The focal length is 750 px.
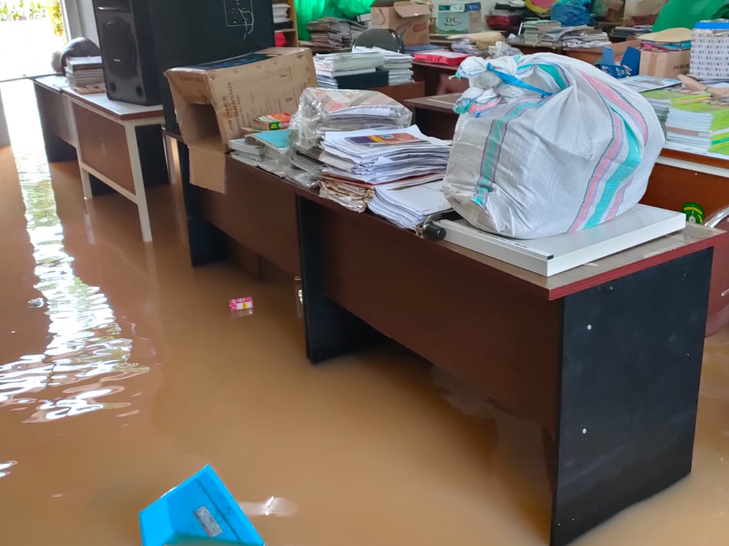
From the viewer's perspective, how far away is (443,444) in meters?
2.06

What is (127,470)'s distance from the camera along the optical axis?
80.5 inches

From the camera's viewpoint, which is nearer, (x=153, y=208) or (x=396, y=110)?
(x=396, y=110)

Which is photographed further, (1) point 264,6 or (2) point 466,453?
(1) point 264,6

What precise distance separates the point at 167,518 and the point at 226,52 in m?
2.12

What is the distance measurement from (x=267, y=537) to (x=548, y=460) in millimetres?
743

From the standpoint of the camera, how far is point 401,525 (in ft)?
5.83

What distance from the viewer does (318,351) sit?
253 cm

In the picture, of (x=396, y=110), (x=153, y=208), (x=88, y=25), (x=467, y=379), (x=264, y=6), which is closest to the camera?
(x=467, y=379)

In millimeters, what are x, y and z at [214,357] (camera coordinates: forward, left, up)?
(2621, 509, -288)

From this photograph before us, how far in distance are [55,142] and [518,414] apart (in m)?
4.83

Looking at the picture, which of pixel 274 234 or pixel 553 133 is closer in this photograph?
pixel 553 133

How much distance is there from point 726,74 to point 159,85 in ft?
7.68

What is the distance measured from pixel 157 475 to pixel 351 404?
0.58 metres

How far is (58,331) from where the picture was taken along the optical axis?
2.88m

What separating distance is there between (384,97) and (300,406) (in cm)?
99

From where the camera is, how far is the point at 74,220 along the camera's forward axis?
423 centimetres

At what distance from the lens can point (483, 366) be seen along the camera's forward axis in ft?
5.92

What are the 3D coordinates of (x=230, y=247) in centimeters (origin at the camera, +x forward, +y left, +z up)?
(346, 61, 12)

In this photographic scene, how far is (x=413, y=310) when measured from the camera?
6.67 feet

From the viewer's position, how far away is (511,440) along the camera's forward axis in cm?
206

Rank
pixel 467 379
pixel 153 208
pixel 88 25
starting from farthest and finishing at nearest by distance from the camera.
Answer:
pixel 88 25 → pixel 153 208 → pixel 467 379

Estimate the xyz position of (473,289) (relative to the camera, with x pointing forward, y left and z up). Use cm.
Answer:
(178, -26, -4)
